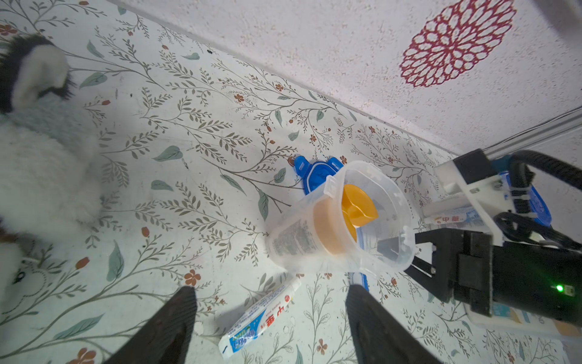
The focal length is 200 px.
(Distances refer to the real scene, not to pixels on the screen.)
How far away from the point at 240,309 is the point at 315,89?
15.85 inches

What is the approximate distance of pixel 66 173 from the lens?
13.9cm

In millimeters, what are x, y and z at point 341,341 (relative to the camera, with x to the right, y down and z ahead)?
(78, 183, 246)

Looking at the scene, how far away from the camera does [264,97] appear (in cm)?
34.2

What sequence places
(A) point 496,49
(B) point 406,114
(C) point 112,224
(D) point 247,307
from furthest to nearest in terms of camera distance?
1. (B) point 406,114
2. (A) point 496,49
3. (D) point 247,307
4. (C) point 112,224

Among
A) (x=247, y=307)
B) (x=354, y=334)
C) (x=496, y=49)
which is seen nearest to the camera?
(x=354, y=334)

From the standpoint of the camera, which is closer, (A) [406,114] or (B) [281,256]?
(B) [281,256]

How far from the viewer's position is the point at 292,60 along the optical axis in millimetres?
386

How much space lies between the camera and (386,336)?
66 mm

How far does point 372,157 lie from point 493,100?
381 mm

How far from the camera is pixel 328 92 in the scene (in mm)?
447

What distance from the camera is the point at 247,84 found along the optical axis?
0.337 metres

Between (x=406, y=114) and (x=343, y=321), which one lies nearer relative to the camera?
(x=343, y=321)

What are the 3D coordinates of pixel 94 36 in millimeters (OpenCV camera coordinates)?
(-228, -169, 254)

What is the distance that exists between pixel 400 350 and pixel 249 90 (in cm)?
34.0

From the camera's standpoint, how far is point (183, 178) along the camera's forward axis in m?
0.238

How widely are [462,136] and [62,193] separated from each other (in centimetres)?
85.9

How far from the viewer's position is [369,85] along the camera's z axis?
0.444 meters

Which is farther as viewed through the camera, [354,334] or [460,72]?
[460,72]

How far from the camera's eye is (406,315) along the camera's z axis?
306mm

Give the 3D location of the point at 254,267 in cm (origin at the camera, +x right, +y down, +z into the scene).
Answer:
(-2.6, 9.5, 23.5)

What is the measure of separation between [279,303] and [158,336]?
0.175 m

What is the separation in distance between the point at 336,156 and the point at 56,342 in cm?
37.9
